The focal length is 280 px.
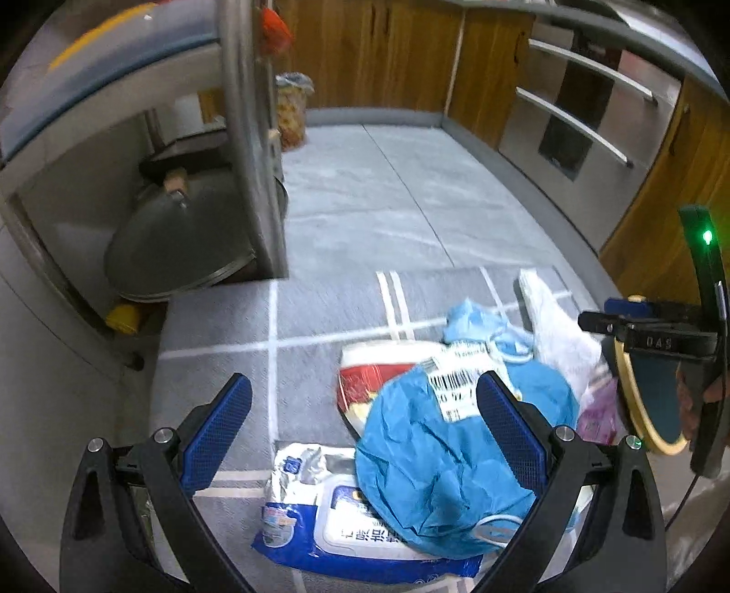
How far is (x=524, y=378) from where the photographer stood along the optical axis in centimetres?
19.6

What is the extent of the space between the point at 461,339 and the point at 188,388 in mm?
253

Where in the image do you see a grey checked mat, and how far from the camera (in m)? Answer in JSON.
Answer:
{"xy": [320, 319], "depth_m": 0.266}

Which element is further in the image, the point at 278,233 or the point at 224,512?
the point at 278,233

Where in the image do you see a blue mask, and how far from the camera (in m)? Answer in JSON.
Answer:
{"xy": [475, 324], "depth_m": 0.246}

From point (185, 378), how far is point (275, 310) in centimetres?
11.3

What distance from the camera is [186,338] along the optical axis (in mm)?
239

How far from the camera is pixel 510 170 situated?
891 mm

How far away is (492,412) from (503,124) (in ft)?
3.78

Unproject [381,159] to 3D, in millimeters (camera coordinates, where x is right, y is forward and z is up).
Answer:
(74, 964, 525)

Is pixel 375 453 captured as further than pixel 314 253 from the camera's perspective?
No

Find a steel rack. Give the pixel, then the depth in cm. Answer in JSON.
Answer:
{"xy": [247, 137], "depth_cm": 18.9}

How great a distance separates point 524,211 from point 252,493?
1071mm

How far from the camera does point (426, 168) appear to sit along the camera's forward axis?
958 mm

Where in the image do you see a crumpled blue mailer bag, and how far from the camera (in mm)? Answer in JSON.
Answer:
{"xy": [429, 461], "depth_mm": 155}

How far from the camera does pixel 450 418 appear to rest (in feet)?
0.54

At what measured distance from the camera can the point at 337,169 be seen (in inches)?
35.37

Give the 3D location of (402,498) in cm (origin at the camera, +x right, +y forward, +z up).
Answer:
(2.4, 13.7, -12.0)

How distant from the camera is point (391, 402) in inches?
7.06

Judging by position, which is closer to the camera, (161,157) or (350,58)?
(161,157)

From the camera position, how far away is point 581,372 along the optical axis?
0.22 metres

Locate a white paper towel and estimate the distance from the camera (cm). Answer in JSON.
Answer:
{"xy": [557, 329], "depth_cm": 24.1}
